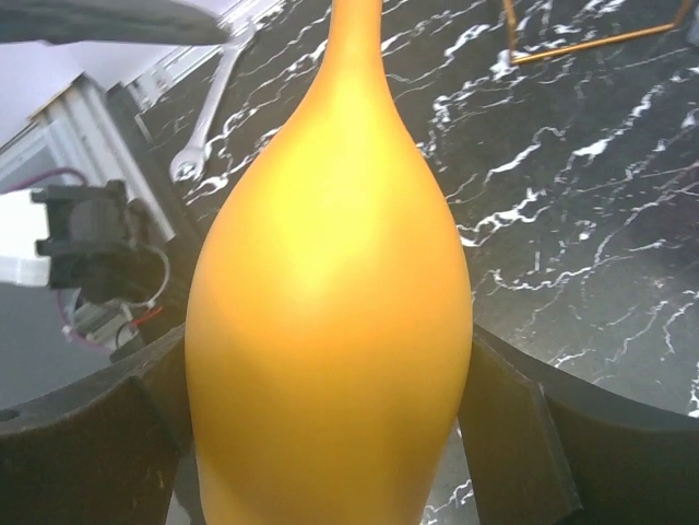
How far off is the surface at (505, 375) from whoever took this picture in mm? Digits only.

96

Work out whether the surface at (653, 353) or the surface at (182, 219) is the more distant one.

surface at (182, 219)

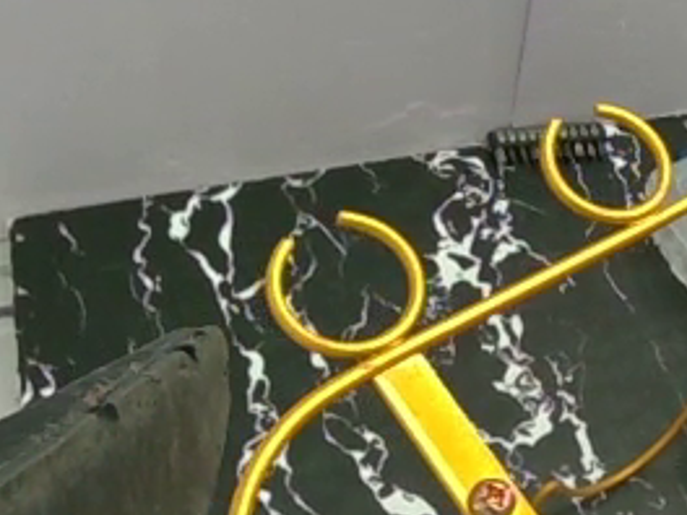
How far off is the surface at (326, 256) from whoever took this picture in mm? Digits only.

682

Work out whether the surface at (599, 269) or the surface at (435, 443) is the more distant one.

surface at (599, 269)

